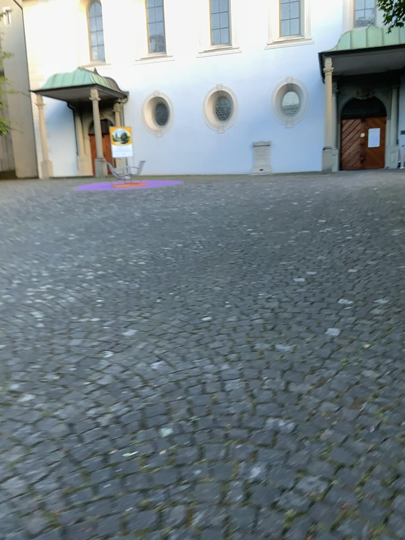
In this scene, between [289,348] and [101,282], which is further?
[101,282]

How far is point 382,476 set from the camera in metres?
1.64

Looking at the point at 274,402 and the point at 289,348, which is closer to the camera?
the point at 274,402

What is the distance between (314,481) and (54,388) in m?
1.42

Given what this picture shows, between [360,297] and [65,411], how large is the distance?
231 centimetres

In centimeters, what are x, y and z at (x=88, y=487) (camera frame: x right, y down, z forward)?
(-42, 82, 167)

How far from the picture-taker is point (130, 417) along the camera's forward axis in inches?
82.3

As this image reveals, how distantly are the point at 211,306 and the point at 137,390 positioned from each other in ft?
4.33

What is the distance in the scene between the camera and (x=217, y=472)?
1.70 meters

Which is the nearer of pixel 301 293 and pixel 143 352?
pixel 143 352

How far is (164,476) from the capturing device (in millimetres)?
1691

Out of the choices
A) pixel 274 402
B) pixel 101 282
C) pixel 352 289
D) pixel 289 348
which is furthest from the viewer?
pixel 101 282

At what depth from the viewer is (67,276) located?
184 inches

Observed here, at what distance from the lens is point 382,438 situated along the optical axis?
185cm

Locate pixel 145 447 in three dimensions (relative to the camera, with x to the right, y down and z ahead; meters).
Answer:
(-0.23, 0.76, 1.87)

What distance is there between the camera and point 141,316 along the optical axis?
3.41m

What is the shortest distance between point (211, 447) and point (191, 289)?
7.37ft

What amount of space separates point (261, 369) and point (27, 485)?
4.21ft

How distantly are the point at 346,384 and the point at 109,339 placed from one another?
152cm

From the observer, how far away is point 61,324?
3293 millimetres

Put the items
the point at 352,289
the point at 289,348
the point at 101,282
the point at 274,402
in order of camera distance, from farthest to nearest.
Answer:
the point at 101,282 > the point at 352,289 > the point at 289,348 > the point at 274,402

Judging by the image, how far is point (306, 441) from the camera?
1864mm

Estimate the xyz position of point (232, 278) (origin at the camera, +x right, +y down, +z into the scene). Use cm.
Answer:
(29, 14, 427)
